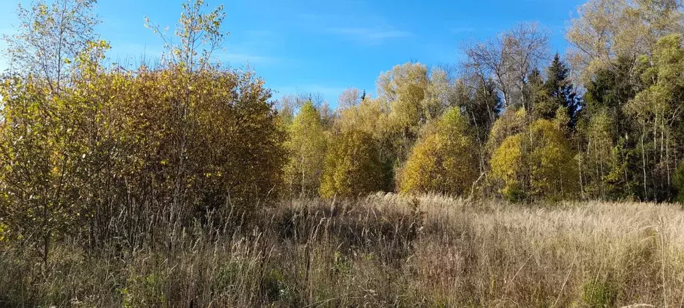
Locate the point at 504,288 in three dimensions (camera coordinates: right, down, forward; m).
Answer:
(1.44, 1.19, 3.46)

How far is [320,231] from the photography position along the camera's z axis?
20.0ft

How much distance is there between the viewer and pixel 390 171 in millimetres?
31328

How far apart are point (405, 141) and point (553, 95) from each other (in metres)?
11.5

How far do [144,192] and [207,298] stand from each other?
3.52m

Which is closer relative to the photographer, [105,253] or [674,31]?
[105,253]

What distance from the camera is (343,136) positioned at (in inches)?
920

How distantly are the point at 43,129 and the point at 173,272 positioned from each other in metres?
2.21

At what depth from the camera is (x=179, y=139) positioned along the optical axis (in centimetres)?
690

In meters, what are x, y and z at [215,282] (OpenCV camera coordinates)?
(-1.00, 1.01, 3.08)

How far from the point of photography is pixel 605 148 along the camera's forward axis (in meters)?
24.4

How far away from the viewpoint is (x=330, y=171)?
23.1m

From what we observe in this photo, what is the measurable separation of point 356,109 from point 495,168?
1903 centimetres

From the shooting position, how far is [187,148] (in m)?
6.85

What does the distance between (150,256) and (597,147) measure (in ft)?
92.3

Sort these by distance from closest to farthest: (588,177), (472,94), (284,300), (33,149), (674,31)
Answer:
1. (284,300)
2. (33,149)
3. (674,31)
4. (588,177)
5. (472,94)

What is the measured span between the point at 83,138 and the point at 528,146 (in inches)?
946

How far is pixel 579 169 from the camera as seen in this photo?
23750 mm

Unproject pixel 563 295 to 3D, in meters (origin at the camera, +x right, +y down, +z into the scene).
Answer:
(1.98, 1.27, 3.50)

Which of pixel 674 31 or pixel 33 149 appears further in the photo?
pixel 674 31

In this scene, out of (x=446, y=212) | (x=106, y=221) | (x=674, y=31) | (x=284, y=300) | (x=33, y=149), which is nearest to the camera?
(x=284, y=300)

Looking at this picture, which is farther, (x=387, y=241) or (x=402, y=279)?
(x=387, y=241)

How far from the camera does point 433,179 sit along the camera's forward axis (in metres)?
18.9
